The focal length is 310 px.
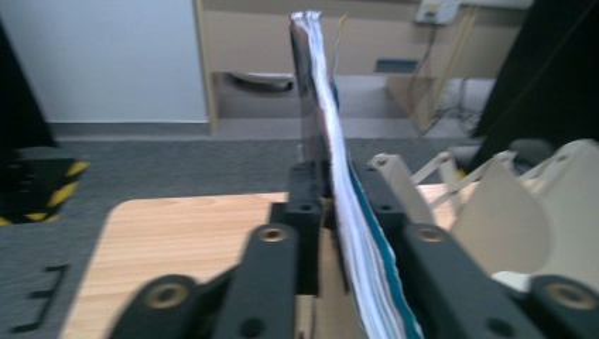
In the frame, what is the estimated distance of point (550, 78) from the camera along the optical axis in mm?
1229

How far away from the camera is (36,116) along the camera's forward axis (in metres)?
1.186

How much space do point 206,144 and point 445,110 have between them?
144.4 centimetres

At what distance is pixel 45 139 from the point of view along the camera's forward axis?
1.260 metres

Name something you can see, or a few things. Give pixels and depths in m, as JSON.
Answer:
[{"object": "rack", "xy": [523, 212], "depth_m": 0.277}]

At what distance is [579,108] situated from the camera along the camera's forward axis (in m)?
1.326

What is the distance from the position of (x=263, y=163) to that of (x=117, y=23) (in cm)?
82.3

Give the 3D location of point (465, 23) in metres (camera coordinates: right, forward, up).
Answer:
(0.756, 1.392, 0.670)

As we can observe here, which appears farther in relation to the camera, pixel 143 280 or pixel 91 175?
pixel 91 175

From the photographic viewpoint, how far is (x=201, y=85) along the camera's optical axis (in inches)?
56.29

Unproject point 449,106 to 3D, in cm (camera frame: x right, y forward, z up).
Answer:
(93.1, 189.8, 39.2)

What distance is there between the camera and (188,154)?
4.860 feet

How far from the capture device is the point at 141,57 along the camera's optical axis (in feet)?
4.293

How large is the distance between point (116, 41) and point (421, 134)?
159.8 cm

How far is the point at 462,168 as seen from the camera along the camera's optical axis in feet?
5.335

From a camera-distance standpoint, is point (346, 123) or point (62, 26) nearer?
point (62, 26)

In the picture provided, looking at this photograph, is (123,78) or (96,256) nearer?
(96,256)

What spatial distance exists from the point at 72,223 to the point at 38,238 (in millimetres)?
104
